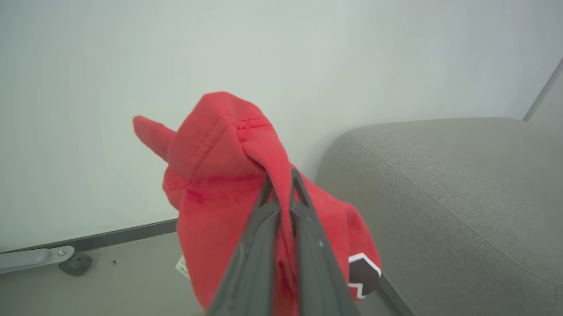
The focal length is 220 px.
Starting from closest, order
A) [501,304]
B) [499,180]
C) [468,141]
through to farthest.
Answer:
[501,304]
[499,180]
[468,141]

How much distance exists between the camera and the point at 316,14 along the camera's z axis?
0.464 metres

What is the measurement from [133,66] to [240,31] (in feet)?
0.711

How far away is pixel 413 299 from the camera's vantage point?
0.429 meters

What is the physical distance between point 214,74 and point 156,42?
116 millimetres

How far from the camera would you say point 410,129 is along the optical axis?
2.003 feet

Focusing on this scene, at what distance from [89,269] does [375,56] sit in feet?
3.069

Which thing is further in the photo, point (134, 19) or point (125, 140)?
point (125, 140)

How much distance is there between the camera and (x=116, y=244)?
574mm

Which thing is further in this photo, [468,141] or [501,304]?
[468,141]

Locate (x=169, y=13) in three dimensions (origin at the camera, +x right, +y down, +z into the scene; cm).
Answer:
(-20.2, -27.5, 36.7)

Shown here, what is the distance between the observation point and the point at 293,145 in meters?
0.646

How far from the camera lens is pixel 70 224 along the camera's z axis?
495mm

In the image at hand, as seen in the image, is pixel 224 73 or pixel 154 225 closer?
pixel 224 73

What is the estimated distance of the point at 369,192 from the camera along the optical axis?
1.670 ft

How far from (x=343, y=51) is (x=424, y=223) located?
44.3 centimetres

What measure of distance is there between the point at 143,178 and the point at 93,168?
0.324 feet

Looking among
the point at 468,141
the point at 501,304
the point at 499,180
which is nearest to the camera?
the point at 501,304

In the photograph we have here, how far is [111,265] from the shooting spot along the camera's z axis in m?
0.528

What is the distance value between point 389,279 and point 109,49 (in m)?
0.728

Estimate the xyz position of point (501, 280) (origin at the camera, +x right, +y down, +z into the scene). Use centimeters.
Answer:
(33.8, 17.5, 30.9)

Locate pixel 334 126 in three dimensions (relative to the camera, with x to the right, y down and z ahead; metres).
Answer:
(0.163, -0.130, 0.668)

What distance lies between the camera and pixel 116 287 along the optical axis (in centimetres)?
48.9
